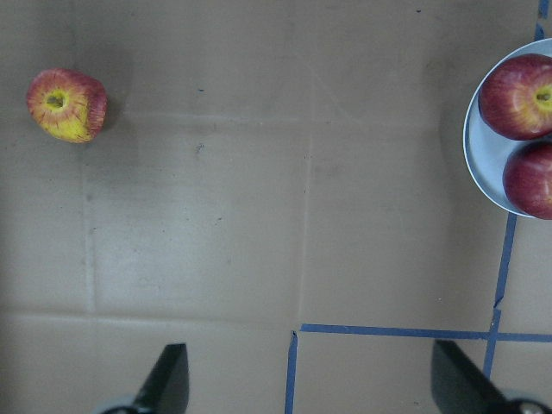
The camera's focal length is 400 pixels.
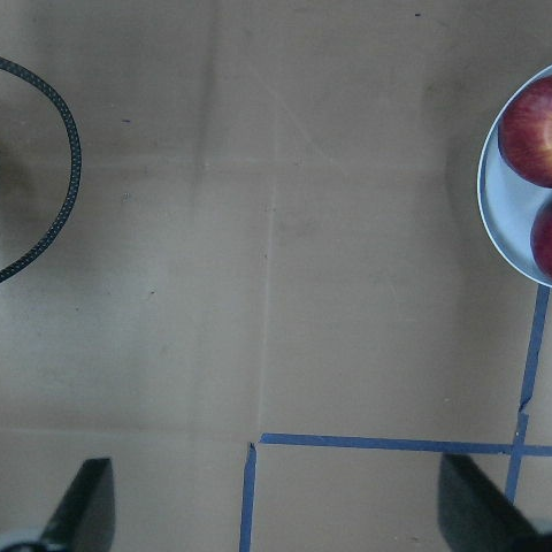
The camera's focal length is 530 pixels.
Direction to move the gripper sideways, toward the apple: right.
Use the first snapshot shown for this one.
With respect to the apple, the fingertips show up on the right side of the frame.
